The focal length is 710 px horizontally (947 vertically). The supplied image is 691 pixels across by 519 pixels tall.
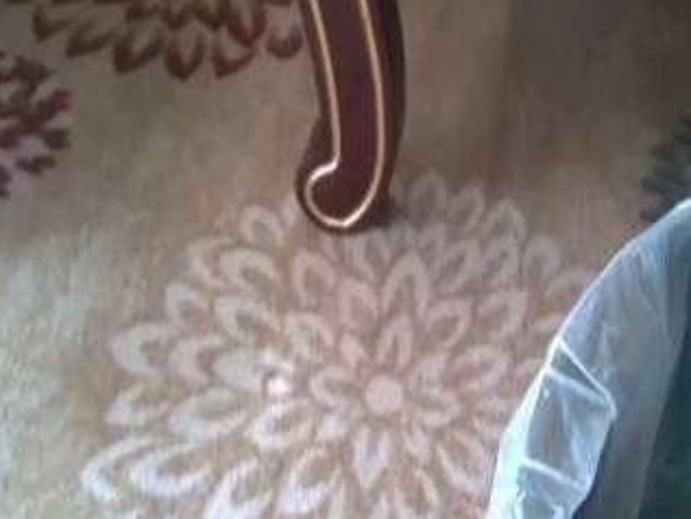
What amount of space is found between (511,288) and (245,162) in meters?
0.304

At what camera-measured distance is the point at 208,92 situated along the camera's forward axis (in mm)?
861

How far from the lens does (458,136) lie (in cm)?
80.5

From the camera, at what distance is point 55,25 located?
939 millimetres

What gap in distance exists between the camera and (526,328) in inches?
25.34

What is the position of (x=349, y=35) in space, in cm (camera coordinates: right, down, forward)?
(0.7, -14.7, 65.0)

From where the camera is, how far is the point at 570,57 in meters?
0.885

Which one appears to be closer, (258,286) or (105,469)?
(105,469)

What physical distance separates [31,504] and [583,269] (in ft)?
1.636

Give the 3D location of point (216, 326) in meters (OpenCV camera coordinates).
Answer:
(-0.112, 0.046, 0.664)

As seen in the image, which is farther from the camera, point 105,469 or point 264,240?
point 264,240

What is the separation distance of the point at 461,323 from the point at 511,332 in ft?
0.154

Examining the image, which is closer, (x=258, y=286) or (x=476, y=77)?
(x=258, y=286)

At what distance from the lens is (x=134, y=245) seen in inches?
28.65

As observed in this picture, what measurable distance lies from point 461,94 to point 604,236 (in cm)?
23.0

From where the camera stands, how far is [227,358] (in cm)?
64.2

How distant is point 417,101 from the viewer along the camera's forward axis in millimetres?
845
